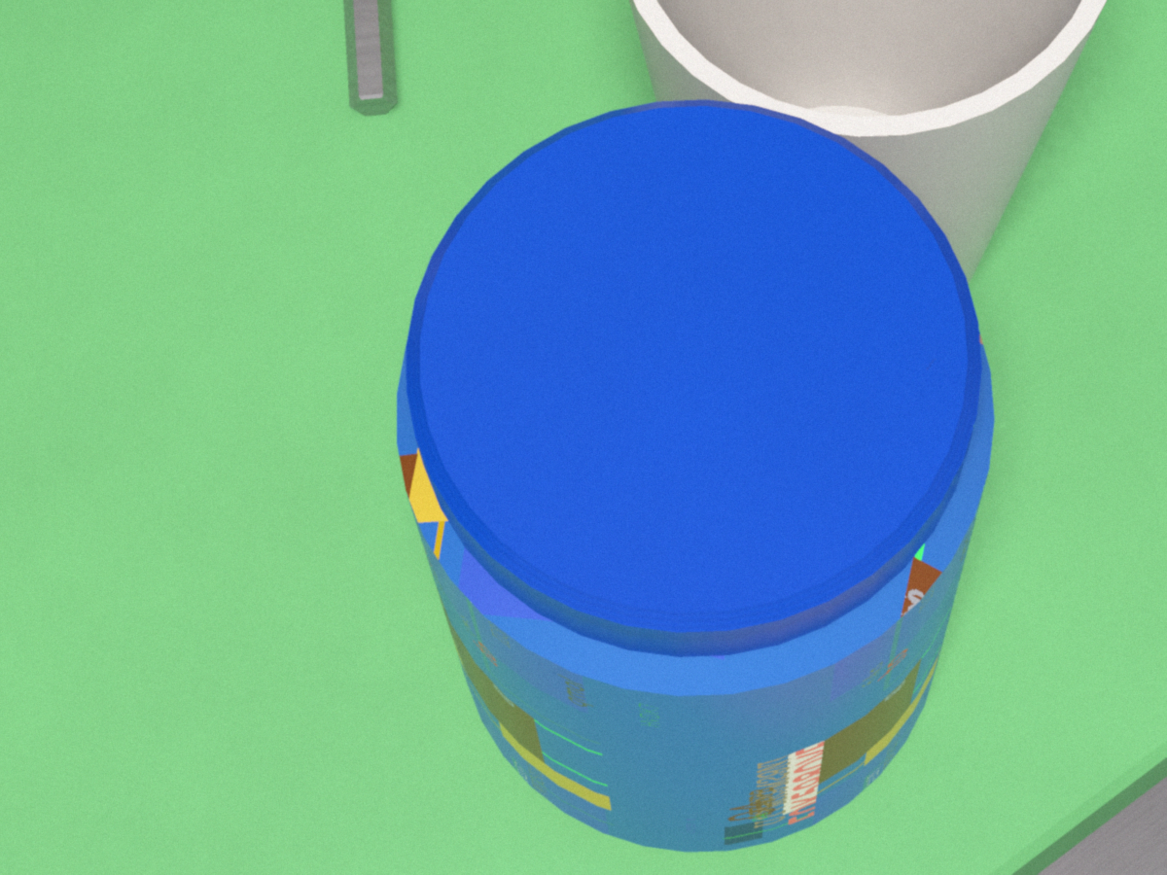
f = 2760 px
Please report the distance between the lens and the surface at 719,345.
35.6 cm

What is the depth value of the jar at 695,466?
35.0 cm

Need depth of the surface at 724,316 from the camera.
35.7 cm

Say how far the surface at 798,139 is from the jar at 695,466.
4.8 cm

